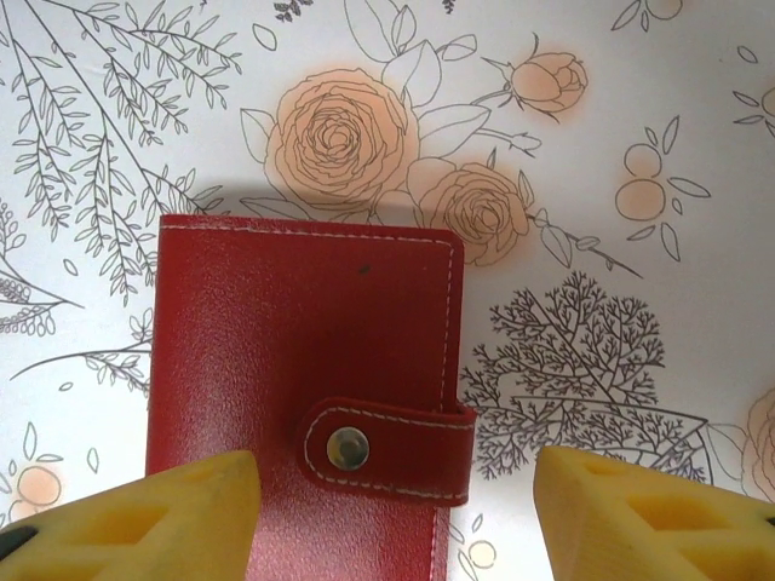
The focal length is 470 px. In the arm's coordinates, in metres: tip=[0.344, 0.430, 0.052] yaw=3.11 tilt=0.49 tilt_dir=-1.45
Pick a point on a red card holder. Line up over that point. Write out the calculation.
Red card holder: at (308, 335)
Where the gripper would land: (401, 449)
Error right in the picture: about -0.022 m
Error up in the picture: about 0.026 m
Picture right, in the arm's axes = (cos(yaw), sin(yaw)) = (cos(3.11), sin(3.11)) = (-1.000, 0.032)
Picture up, in the arm's axes = (-sin(yaw), cos(yaw)) = (-0.032, -1.000)
Move = error right * picture right + error up * picture up = -0.022 * (-1.000, 0.032) + 0.026 * (-0.032, -1.000) = (0.021, -0.027) m
New position = tip + move = (0.344, 0.430) + (0.021, -0.027) = (0.365, 0.403) m
Length of the move = sqrt(0.021^2 + (-0.027)^2) = 0.034 m
Lined up to begin with (within 0.02 m)? 0.034 >= 0.02, so no
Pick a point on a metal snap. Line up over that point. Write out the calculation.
Metal snap: at (348, 442)
Where the gripper would land: (401, 449)
Error right in the picture: about -0.012 m
Error up in the picture: about 0.002 m
Picture right, in the arm's axes = (cos(yaw), sin(yaw)) = (cos(3.11), sin(3.11)) = (-1.000, 0.032)
Picture up, in the arm's axes = (-sin(yaw), cos(yaw)) = (-0.032, -1.000)
Move = error right * picture right + error up * picture up = -0.012 * (-1.000, 0.032) + 0.002 * (-0.032, -1.000) = (0.012, -0.002) m
New position = tip + move = (0.344, 0.430) + (0.012, -0.002) = (0.356, 0.428) m
Length of the move = sqrt(0.012^2 + (-0.002)^2) = 0.012 m
Lined up to begin with (within 0.02 m)? 0.012 < 0.02, so yes
